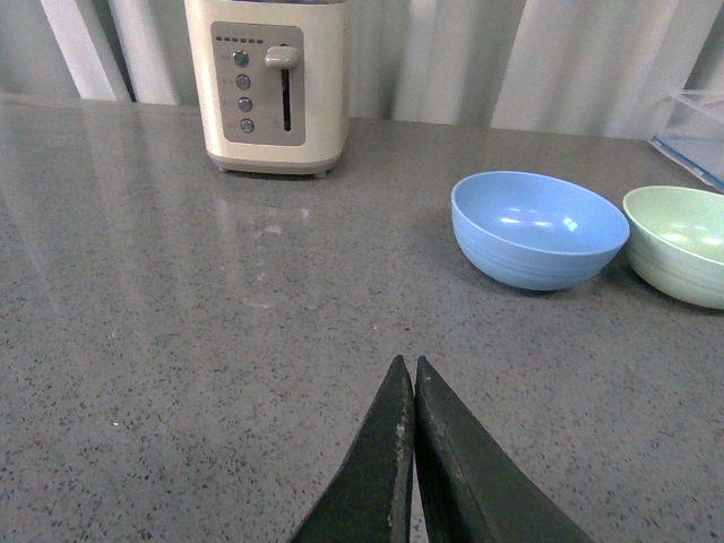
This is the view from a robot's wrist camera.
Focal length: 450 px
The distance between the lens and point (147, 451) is 8.7 in.
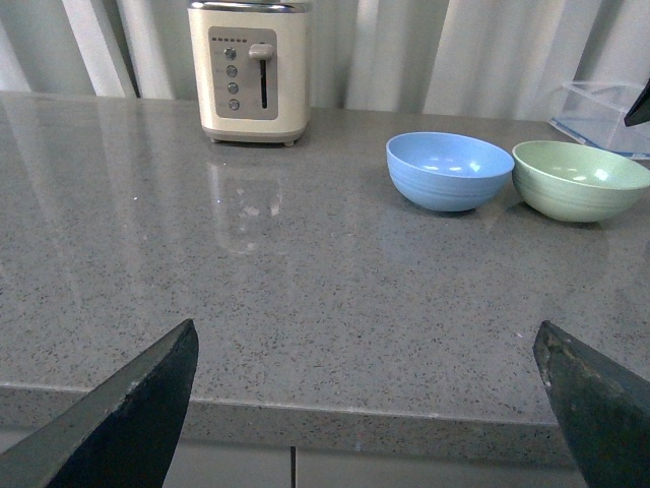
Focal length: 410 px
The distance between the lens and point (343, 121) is 28.2 in.
